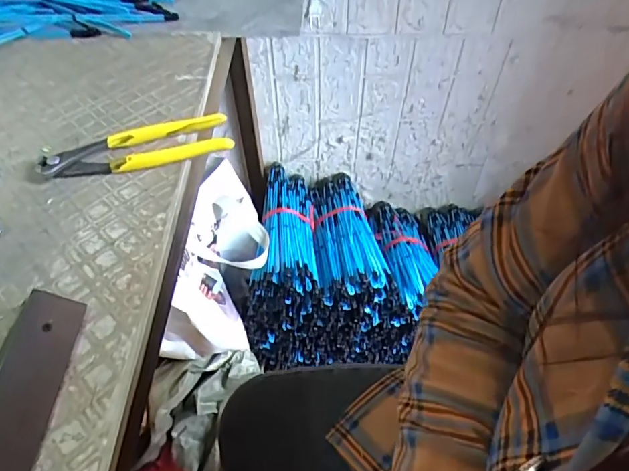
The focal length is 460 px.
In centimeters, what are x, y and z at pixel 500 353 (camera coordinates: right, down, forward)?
(12.0, 7.6, 30.0)

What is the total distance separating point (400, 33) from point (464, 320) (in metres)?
0.536

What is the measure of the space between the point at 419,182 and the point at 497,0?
40.1 cm

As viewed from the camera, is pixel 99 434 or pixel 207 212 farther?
pixel 207 212

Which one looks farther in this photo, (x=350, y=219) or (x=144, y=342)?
(x=350, y=219)

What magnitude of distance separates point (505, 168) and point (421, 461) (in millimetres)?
774

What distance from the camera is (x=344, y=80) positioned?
0.810 m

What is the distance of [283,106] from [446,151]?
1.081 ft

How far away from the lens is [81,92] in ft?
1.587

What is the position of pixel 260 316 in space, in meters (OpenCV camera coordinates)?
(-0.096, 0.144, 0.830)

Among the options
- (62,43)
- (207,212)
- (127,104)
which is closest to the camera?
(127,104)

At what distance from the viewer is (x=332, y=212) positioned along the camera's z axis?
34.66 inches

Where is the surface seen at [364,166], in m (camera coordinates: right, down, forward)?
(0.104, -0.145, 0.967)

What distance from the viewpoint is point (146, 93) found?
48.0 cm

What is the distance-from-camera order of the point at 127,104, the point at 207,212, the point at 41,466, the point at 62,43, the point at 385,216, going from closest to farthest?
the point at 41,466 < the point at 127,104 < the point at 62,43 < the point at 207,212 < the point at 385,216

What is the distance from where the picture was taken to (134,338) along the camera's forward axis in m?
0.311

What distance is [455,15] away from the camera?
26.57 inches

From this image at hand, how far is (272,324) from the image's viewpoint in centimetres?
85.4

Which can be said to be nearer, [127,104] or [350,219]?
[127,104]

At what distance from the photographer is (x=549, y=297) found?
24.2cm

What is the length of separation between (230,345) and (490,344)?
0.612 metres

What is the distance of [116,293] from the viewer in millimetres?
333

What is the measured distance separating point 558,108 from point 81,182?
761mm
